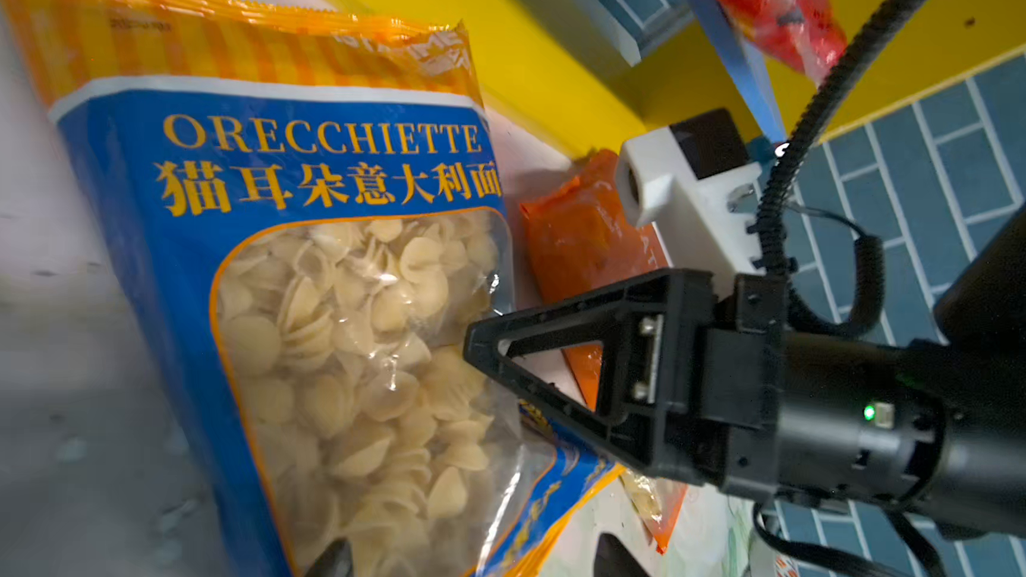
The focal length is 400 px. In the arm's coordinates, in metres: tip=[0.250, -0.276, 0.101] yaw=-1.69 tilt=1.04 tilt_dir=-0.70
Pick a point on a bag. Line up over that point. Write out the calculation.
Bag: pixel (278, 141)
Going straight down, the gripper lands at: (368, 535)
Gap right in the image ≈ -0.043 m
Gap up in the image ≈ 0.121 m
Image right, in the arm's axes = (cos(yaw), sin(yaw)) = (cos(-1.69), sin(-1.69)) = (-0.119, -0.993)
Image up, in the arm's axes = (-sin(yaw), cos(yaw)) = (0.993, -0.119)
Move = gap right × image right + gap up × image up = -0.043 × (-0.119, -0.993) + 0.121 × (0.993, -0.119) = (0.125, 0.028) m
Target = tip + move = (0.250, -0.276) + (0.125, 0.028) = (0.375, -0.248) m
Distance to move = √(0.125² + 0.028²) = 0.128 m
Already lined up (within 0.02 m)? 0.128 ≥ 0.02, so no
